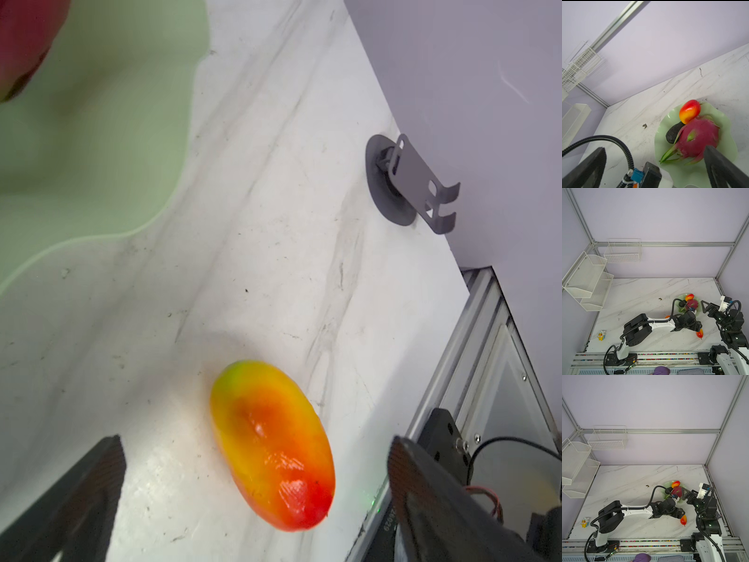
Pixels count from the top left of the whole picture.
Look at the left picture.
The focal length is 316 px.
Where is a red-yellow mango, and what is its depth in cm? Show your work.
Pixel: (270, 448)
Endpoints: (228, 467), (321, 422)
Apparent size = √((321 - 228)² + (467 - 422)²) = 103 px
Physical size ≈ 4.7 cm
Depth = focal length · physical size / apparent size = 316 · 4.7 / 103 = 14.4 cm
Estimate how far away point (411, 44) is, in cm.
34.8
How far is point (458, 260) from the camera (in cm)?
42.7
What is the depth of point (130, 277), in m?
0.15
